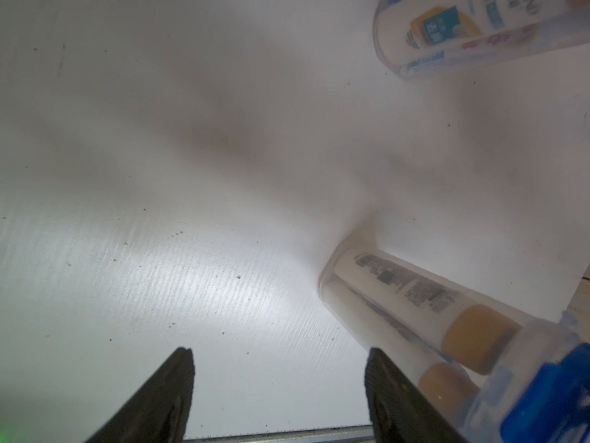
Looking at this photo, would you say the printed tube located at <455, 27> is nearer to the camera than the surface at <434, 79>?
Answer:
yes
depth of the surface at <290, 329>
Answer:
22.0 centimeters
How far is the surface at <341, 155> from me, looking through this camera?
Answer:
20.2 centimeters
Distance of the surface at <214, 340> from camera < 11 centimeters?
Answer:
no
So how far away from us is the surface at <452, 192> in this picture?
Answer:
28.2 centimeters
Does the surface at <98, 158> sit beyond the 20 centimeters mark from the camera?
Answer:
no
